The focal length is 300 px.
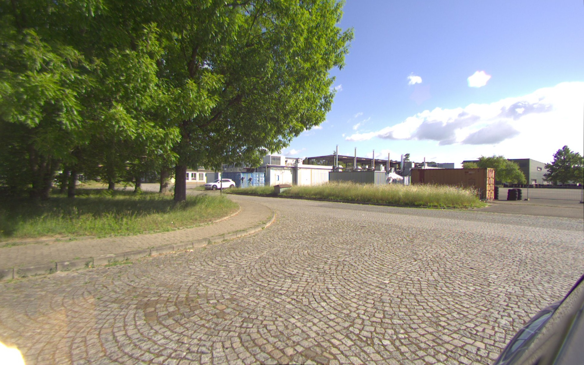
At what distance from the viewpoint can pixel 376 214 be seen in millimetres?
13425

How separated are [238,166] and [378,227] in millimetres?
6507

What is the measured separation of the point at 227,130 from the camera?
1136cm

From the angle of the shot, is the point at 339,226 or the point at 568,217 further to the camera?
the point at 568,217

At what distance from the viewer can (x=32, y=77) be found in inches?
188

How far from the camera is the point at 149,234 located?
752 cm

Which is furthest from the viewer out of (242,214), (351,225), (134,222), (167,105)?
(242,214)

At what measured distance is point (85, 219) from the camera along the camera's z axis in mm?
7335

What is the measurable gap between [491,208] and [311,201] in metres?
11.0

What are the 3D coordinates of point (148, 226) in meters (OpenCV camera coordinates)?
(-3.68, 1.20, 7.98)

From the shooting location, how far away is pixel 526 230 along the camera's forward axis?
9.47 m

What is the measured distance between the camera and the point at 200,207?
11.9 meters

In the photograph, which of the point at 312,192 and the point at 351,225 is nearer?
the point at 351,225

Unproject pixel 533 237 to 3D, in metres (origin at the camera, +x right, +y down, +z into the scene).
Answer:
(6.60, 1.52, 8.13)

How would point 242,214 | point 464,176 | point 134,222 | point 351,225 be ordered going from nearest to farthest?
point 134,222
point 351,225
point 242,214
point 464,176

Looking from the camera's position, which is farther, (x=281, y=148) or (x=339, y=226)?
(x=281, y=148)

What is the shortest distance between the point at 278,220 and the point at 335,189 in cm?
1493

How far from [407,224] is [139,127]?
28.6 ft

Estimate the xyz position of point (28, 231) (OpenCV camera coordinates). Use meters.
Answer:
(-5.48, 1.05, 6.37)

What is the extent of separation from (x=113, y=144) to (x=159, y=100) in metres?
2.74

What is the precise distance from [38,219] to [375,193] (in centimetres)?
1975

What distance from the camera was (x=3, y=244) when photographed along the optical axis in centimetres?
579

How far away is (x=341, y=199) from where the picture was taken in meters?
23.9
